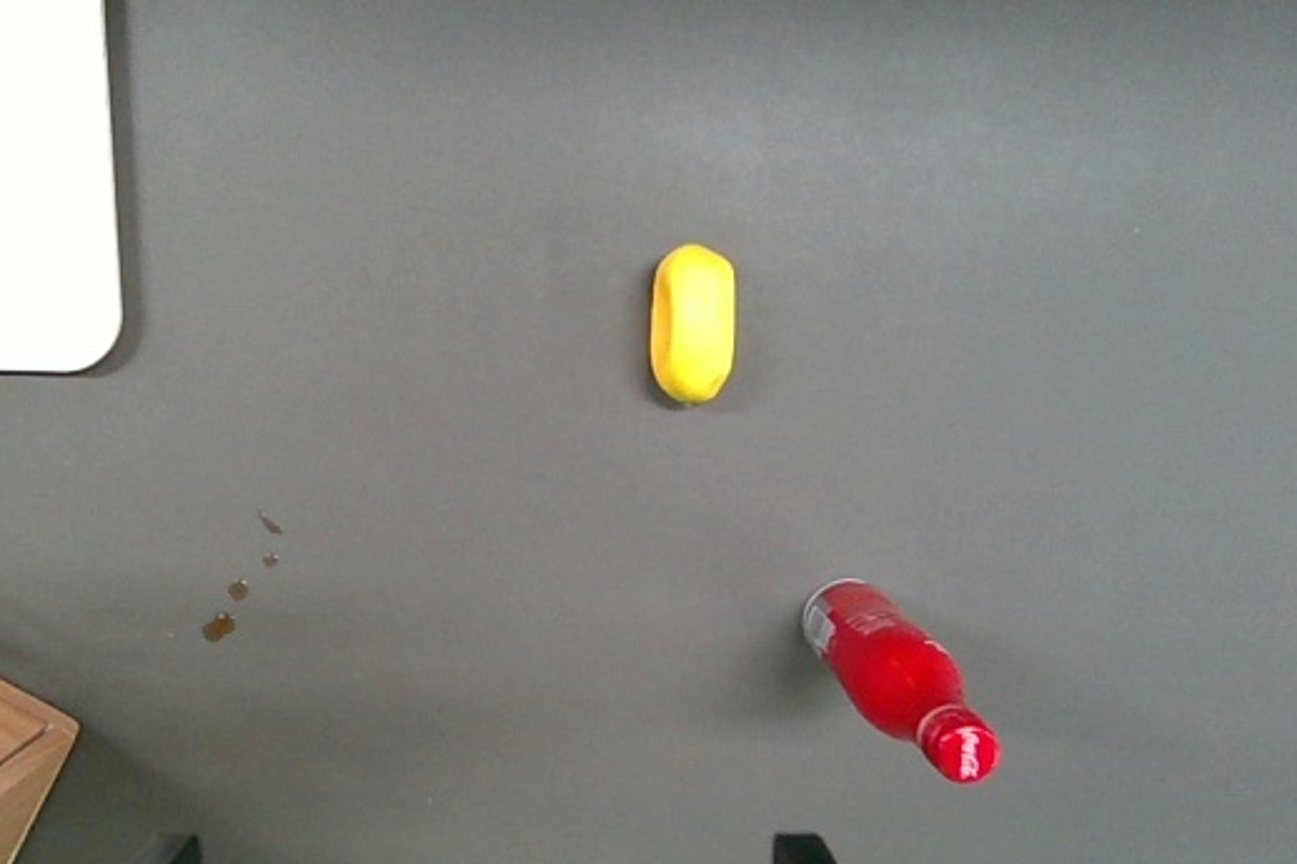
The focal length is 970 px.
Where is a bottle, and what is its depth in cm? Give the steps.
Position in the image: (902, 682)
Opposite edges: (866, 719), (941, 644)
Span in pixels = √((941 − 866)² + (719 − 644)²) = 106 px
Real span ≈ 5.0 cm
Distance from the camera = focal length × real span ÷ span in pixels = 970 × 5.0 ÷ 106 = 45.8 cm
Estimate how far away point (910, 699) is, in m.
0.438
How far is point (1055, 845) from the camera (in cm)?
60.6
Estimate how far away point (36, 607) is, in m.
0.582
